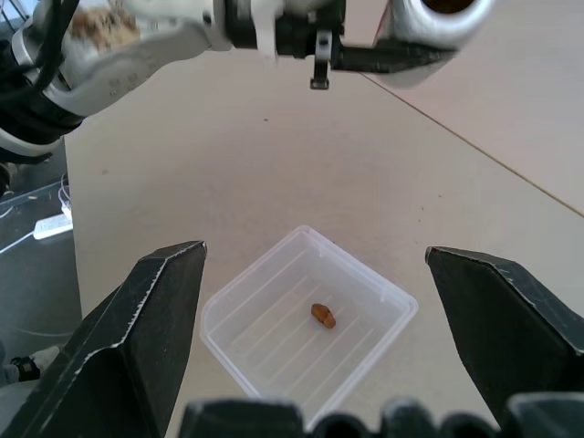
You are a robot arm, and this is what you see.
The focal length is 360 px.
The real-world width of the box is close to 11.8 cm.
